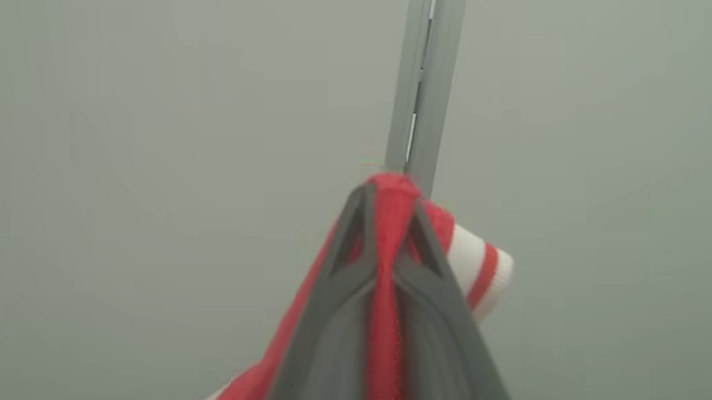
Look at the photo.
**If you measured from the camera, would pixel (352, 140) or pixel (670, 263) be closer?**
pixel (352, 140)

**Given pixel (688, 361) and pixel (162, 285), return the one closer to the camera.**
pixel (162, 285)

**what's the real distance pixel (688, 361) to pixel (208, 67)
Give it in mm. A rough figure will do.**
923 millimetres

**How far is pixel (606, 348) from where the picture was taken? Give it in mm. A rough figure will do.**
811 millimetres

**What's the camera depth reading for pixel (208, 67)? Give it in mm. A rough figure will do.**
510 millimetres

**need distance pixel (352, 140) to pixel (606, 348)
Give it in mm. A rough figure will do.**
555 millimetres

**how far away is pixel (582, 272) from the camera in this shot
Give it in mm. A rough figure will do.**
757 millimetres

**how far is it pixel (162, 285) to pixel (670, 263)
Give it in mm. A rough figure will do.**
758 millimetres

